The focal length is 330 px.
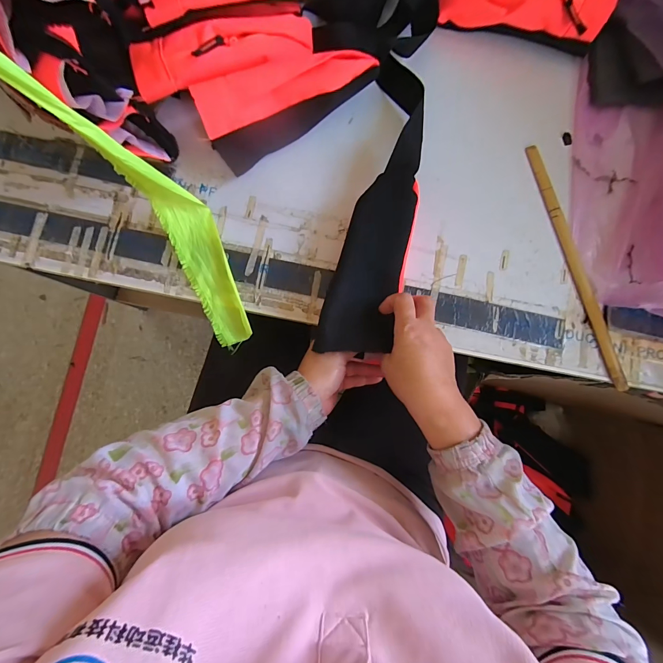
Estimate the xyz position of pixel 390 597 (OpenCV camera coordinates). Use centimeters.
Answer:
(3.9, 17.4, 21.5)

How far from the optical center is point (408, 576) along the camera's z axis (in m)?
0.23

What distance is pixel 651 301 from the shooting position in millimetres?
383

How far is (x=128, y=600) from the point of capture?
16.3 cm

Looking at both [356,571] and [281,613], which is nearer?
[281,613]

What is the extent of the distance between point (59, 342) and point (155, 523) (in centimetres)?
117.5

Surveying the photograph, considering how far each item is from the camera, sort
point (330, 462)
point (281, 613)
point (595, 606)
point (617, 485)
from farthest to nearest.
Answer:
1. point (617, 485)
2. point (330, 462)
3. point (595, 606)
4. point (281, 613)

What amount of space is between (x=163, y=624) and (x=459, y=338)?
0.39 metres

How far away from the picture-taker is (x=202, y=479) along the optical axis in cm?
29.2

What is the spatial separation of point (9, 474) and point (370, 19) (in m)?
1.56

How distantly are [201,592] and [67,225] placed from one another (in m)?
0.46

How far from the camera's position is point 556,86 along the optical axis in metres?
0.47

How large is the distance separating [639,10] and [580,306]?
37.1cm

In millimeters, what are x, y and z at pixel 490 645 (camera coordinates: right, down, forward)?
(94, 185, 194)

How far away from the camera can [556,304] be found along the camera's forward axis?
0.43 m

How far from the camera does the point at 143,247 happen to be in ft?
1.40

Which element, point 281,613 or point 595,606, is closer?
point 281,613

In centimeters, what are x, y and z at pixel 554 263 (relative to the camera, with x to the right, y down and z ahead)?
(29.5, -9.0, 43.6)

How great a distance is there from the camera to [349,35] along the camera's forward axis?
44.0 centimetres

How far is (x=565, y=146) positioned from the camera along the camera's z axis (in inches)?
17.74

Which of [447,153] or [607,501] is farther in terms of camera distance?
[607,501]

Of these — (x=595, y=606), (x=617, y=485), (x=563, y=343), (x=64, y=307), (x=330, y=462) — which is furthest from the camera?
(x=64, y=307)

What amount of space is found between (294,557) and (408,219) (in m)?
0.35
